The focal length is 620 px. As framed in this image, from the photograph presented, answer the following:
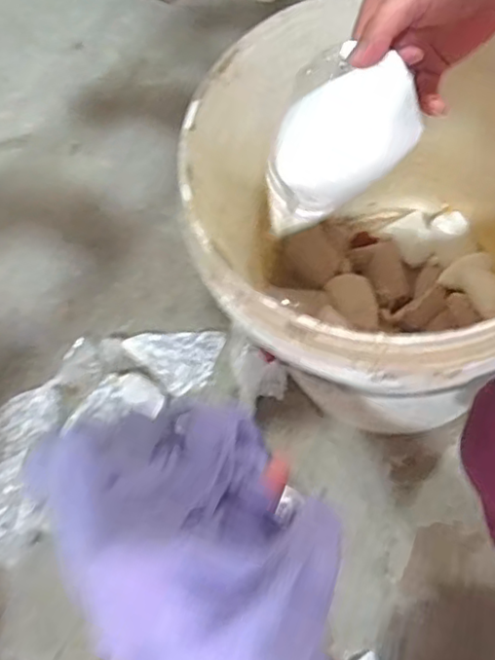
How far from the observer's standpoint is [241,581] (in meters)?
0.266

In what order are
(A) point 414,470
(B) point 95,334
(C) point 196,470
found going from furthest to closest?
(B) point 95,334 → (A) point 414,470 → (C) point 196,470

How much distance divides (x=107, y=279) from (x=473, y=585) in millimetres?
531

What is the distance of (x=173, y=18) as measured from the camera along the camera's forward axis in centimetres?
96.5

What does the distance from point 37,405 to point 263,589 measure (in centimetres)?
56.4

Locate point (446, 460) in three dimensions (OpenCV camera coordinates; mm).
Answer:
(210, 130, 675)

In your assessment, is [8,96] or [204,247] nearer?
[204,247]

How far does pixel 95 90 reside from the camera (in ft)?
3.098

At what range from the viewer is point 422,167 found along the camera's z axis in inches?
26.36

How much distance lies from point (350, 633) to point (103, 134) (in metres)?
0.683

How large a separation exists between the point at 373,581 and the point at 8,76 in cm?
88.0

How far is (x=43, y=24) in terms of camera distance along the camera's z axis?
1.016 meters

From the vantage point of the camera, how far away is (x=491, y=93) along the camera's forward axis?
51.0 cm

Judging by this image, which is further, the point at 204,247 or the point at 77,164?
the point at 77,164

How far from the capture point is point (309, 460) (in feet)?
2.304

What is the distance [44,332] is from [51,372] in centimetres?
5.4

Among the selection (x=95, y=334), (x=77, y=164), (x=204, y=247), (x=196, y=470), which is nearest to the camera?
(x=196, y=470)

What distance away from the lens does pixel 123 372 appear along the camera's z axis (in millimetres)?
775

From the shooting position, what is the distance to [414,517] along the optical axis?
668 millimetres

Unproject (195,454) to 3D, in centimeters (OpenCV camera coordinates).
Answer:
(-2.3, 5.7, 34.2)

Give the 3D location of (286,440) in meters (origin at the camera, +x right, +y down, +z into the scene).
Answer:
(0.047, 0.109, 0.713)

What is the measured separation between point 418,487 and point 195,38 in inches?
28.49

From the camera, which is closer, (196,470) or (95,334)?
(196,470)
